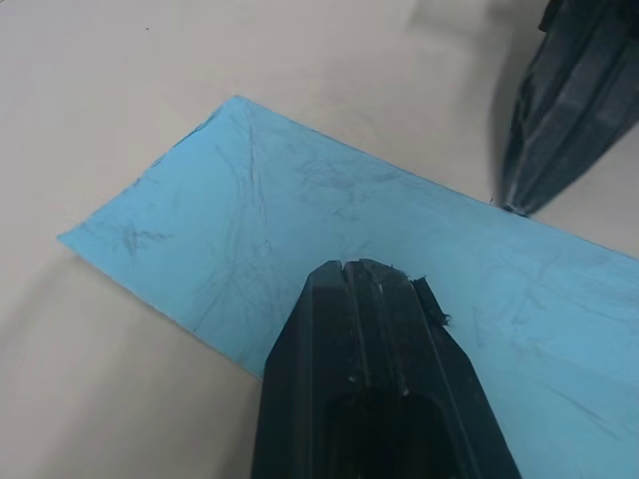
For this image, determine the depth of the spot at pixel 79,238. Tell me briefly. Answer: The camera is 106 mm from the spot at pixel 79,238.
Taking depth into account, what's the distance between the spot at pixel 106,372 and the spot at pixel 526,370? Tell me briefly. Answer: Close to 95 mm.
distance camera the spot at pixel 526,370
Tell me briefly. Answer: Roughly 85 mm.
Camera distance of the spot at pixel 401,105? Tell me briefly. Answer: About 133 mm.
what depth is the spot at pixel 106,372 at
Tell me briefly. Answer: That's 90 mm.
What's the distance to the spot at pixel 59,435 from the camera position? Tell me briefly. Answer: Close to 85 mm.
